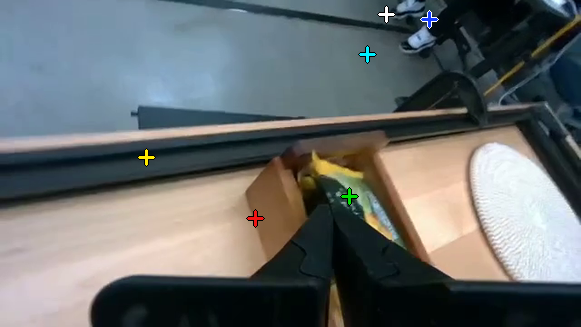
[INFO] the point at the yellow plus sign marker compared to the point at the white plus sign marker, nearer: the point at the yellow plus sign marker
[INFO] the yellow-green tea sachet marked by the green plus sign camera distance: 14 cm
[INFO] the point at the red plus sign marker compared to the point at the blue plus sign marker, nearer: the point at the red plus sign marker
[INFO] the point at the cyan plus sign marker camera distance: 188 cm
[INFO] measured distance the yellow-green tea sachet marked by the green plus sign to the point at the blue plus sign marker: 261 cm
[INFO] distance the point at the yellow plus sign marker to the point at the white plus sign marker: 254 cm
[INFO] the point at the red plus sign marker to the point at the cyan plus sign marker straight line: 192 cm
